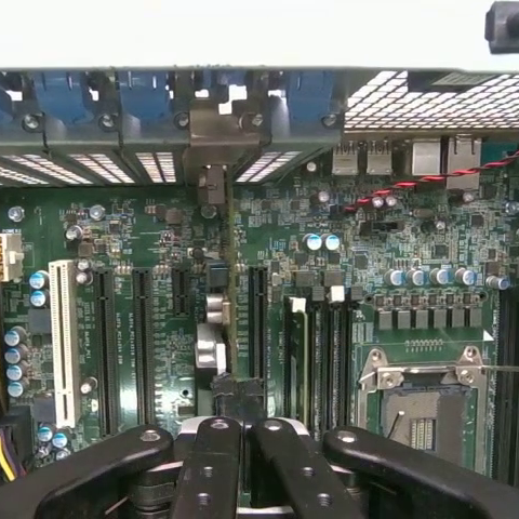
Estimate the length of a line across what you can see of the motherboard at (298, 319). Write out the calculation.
Actual size ≈ 27.5 cm
Opposite edges: (5, 326), (499, 315)
Size in the image = √((499 − 5)² + (326 − 315)²) = 494 px
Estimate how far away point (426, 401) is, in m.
0.241
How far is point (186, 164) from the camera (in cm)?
15.1
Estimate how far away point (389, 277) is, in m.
0.230
